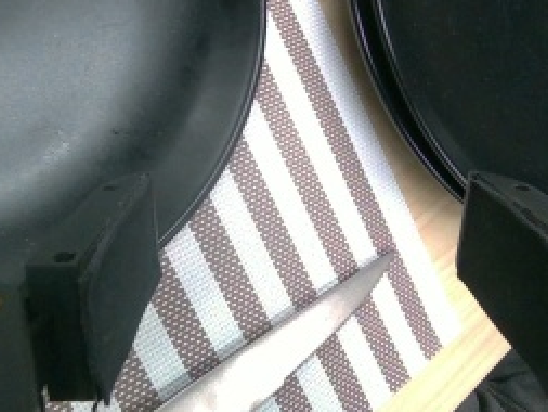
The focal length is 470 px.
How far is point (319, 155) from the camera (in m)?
0.19
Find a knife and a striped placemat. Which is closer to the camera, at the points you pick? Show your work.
Knife: at (219, 400), depth ≈ 15.8 cm
Striped placemat: at (302, 215), depth ≈ 18.5 cm
Compare the depths: 15.8 < 18.5
Closer to the camera: knife
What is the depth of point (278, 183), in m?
0.18
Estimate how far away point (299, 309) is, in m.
0.18
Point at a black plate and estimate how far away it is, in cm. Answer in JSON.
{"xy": [33, 44], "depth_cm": 13.9}
